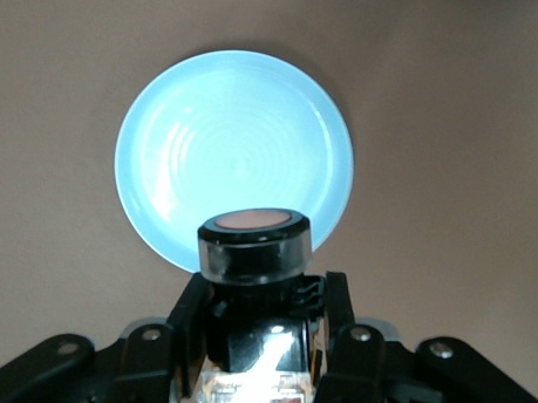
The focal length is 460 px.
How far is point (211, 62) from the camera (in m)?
0.34
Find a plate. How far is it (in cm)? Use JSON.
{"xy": [233, 157], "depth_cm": 36.9}
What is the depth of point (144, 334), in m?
0.12
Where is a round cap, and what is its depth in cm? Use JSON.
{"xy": [252, 245], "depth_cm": 13.1}
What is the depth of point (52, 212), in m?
0.37
